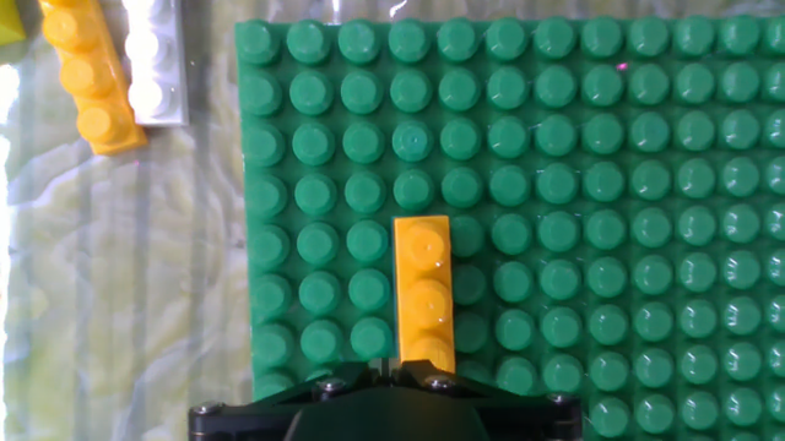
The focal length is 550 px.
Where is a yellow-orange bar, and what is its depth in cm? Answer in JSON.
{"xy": [423, 271], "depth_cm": 30.2}
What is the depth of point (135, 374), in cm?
40.1
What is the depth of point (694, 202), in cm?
37.2
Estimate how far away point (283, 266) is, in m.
0.354
